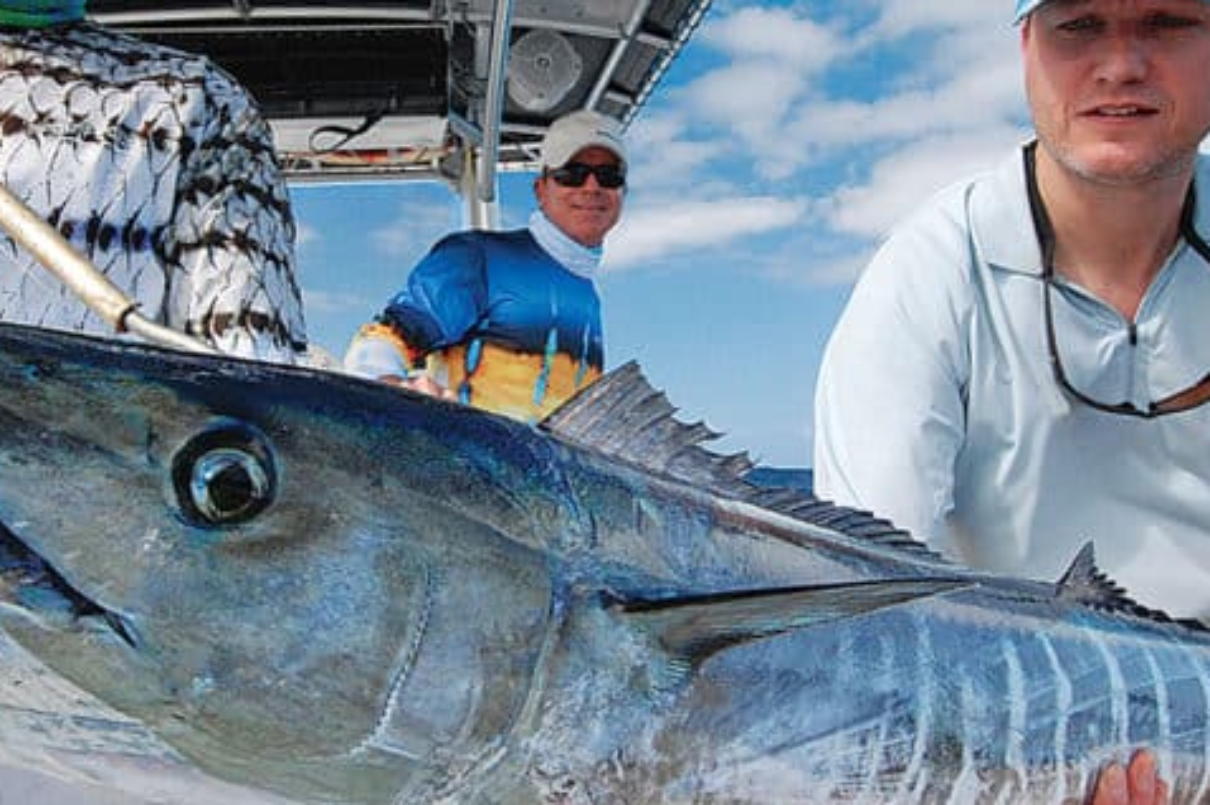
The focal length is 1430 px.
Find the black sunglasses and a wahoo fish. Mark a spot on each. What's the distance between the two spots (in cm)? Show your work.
Black sunglasses: pixel (1049, 289), depth ≈ 156.6 cm
Wahoo fish: pixel (429, 616), depth ≈ 77.3 cm
Gap in the image plane ≈ 63.4 cm
Depth gap = 156.6 - 77.3 = 79.3 cm
Total distance = sqrt(gap in the image plane^2 + depth gap^2) = sqrt(63.4^2 + 79.3^2) = 101.5 cm
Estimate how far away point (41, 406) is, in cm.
72.6
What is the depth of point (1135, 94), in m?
1.501
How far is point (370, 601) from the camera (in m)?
0.760
